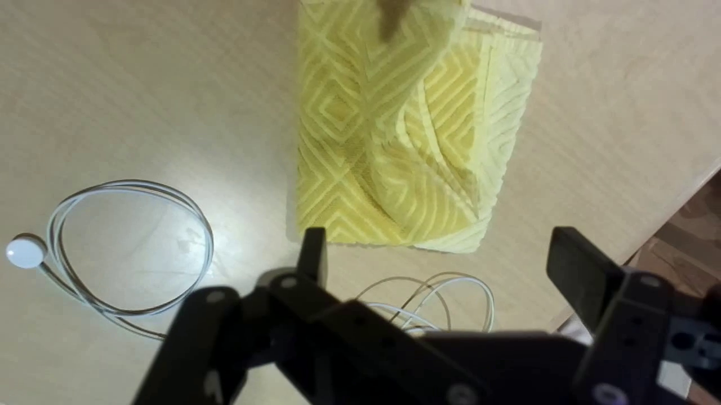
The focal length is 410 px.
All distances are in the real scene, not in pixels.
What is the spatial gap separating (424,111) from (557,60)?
0.435ft

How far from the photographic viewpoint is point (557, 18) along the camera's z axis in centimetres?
35.4

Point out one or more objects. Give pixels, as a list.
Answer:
- coiled cable [129, 248]

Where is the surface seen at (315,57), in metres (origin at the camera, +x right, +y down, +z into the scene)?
(-0.037, -0.117, 0.327)

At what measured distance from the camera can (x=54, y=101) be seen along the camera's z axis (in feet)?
1.057

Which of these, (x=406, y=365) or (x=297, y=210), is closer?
(x=406, y=365)

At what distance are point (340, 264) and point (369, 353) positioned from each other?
0.325 m

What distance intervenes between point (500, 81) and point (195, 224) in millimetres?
291

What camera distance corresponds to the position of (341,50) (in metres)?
0.322

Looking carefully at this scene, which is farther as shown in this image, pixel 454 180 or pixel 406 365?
pixel 454 180

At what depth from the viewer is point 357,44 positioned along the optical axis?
31.8 cm

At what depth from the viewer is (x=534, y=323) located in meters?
0.463

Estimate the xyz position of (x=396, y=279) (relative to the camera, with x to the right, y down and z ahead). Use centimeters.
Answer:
(3.5, 7.6, 42.0)

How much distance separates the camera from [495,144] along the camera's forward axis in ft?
1.195

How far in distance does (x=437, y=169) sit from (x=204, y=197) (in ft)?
0.674

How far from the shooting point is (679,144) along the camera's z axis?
0.411m

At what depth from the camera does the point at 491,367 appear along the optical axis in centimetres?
8.6

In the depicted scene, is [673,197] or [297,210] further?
[673,197]
